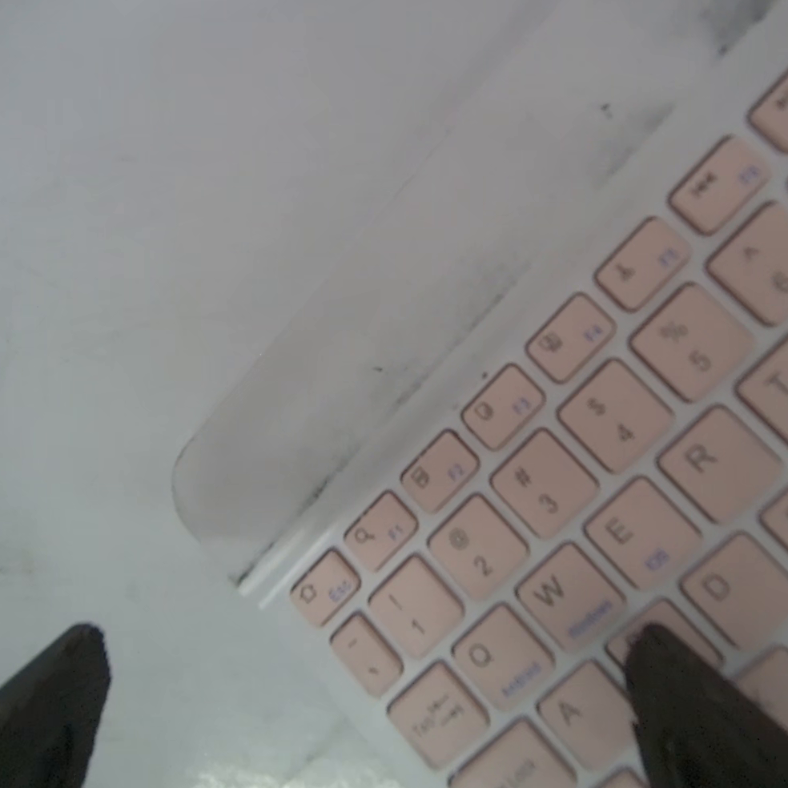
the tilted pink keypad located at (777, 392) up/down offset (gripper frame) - up: 1.7 in
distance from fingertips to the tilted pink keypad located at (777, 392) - 3.2 in
